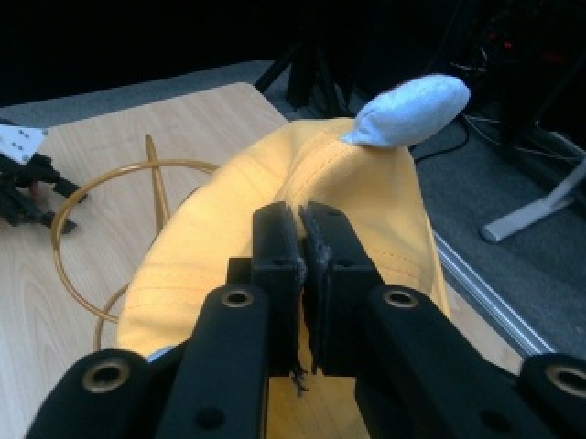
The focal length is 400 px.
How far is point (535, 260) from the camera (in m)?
1.365
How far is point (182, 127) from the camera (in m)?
0.687
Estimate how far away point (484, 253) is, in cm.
136.6
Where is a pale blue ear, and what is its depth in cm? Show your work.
Pixel: (383, 119)
Edge pixels: (348, 142), (466, 87)
Size in pixels = sqrt((466 - 348)**2 + (142 - 87)**2) = 130 px
Real size ~ 3.5 cm
Distance = focal length * real size / size in pixels = 400 * 3.5 / 130 = 10.8 cm
